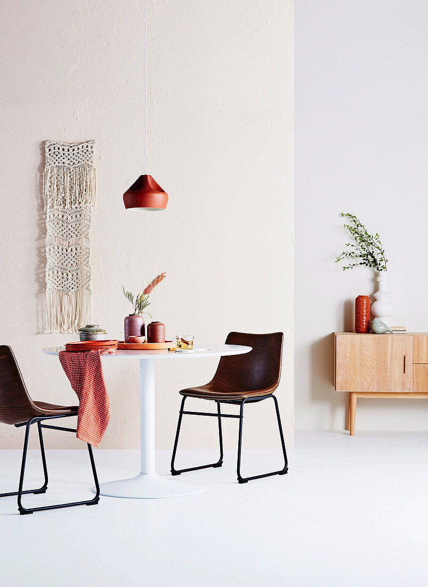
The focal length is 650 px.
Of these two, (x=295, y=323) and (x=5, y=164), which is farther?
(x=295, y=323)

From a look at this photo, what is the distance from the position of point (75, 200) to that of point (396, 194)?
233 centimetres

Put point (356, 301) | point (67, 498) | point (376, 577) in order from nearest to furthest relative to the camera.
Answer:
point (376, 577) → point (67, 498) → point (356, 301)

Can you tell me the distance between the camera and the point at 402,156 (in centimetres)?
476

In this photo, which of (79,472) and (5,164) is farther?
(5,164)

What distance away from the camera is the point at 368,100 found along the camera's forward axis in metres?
4.79

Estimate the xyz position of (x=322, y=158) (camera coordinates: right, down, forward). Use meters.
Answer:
(0.81, -1.00, 4.80)

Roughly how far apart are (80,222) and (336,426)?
235 cm

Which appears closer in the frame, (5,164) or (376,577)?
(376,577)

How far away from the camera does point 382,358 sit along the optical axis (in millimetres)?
4297

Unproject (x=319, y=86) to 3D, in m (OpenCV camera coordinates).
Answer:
(0.79, -1.54, 4.82)

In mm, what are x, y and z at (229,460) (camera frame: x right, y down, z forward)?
(88, 948, 3666)

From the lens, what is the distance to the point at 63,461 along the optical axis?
11.9 feet

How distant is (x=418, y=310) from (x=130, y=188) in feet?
8.47

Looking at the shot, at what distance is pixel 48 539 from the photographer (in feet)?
7.72

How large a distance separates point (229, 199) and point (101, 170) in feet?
2.71

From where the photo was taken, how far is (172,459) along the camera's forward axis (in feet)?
11.0

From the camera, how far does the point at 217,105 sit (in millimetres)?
4055

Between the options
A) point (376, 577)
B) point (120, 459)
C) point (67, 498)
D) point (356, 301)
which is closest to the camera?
point (376, 577)

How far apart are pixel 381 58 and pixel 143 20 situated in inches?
72.0

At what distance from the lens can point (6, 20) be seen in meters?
4.05

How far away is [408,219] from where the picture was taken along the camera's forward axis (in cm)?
474

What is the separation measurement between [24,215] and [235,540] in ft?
8.31
